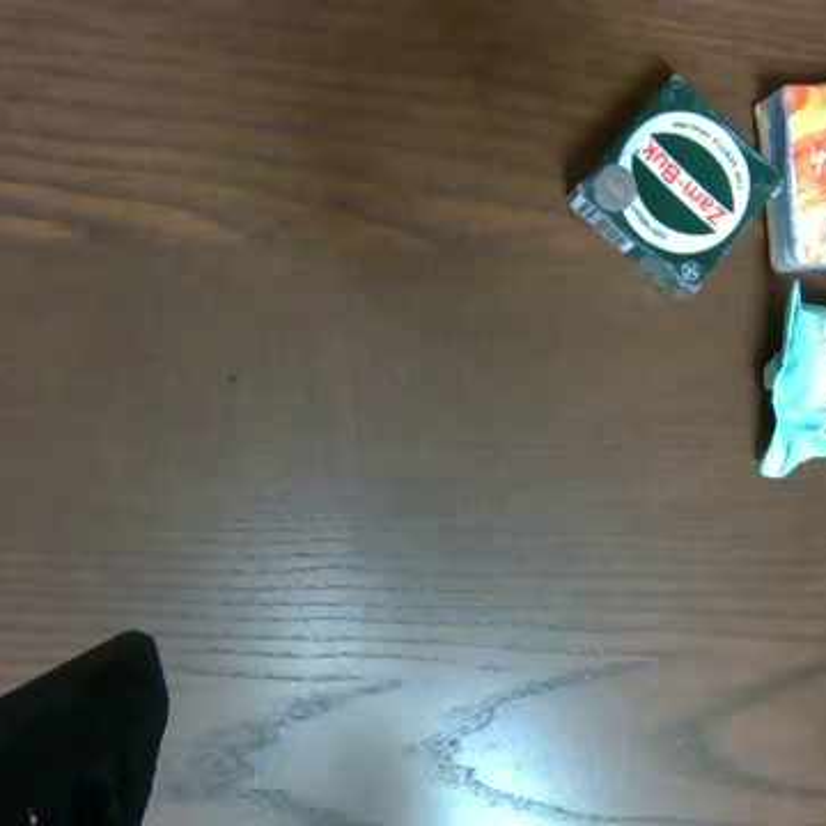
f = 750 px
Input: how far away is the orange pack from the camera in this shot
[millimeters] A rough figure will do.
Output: ~299 millimeters.
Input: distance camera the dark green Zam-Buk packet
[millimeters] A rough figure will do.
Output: ~298 millimeters.
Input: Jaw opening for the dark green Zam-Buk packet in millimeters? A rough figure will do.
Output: ~60 millimeters.
